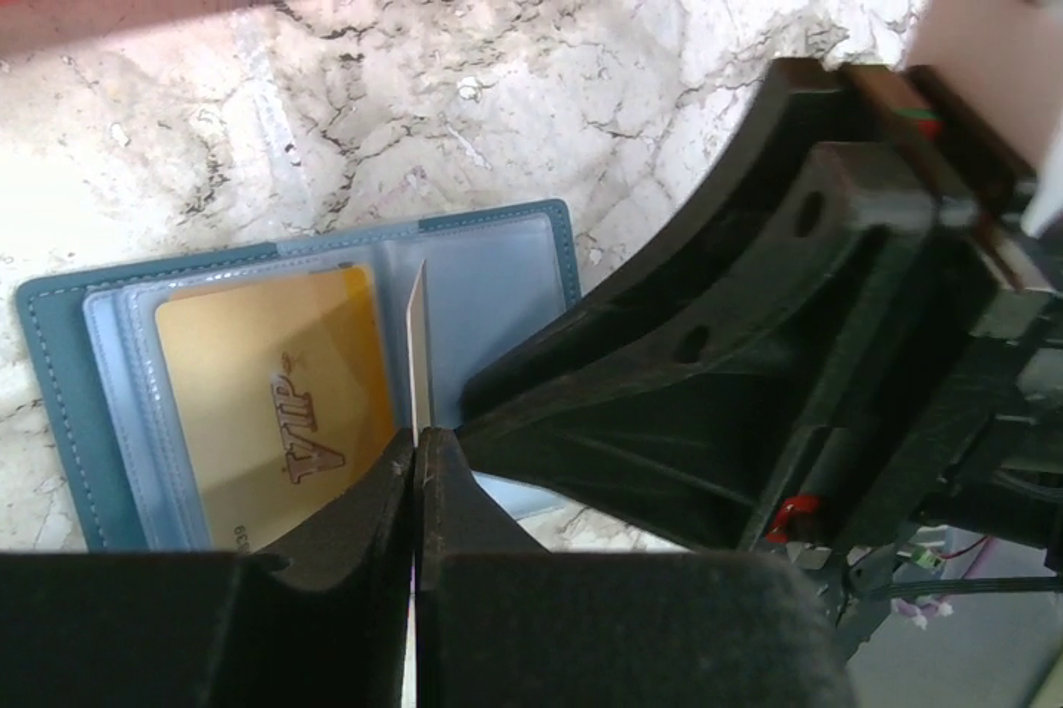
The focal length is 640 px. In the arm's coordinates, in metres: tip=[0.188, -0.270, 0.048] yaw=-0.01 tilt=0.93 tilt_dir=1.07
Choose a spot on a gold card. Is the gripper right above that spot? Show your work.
Gold card: at (273, 354)
Where the gripper would land: (366, 422)
Gap right in the picture ≈ -0.026 m
Gap up in the picture ≈ 0.019 m
Picture right, in the arm's axes = (cos(yaw), sin(yaw)) = (cos(-0.01), sin(-0.01)) = (1.000, -0.010)
Picture up, in the arm's axes = (-sin(yaw), cos(yaw)) = (0.010, 1.000)
Move = gap right · picture right + gap up · picture up = -0.026 · (1.000, -0.010) + 0.019 · (0.010, 1.000) = (-0.026, 0.019) m
Target = tip + move = (0.188, -0.270) + (-0.026, 0.019) = (0.162, -0.251) m
Length of the move = √((-0.026)² + 0.019²) = 0.032 m
Lined up (within 0.02 m)? 0.032 ≥ 0.02, so no
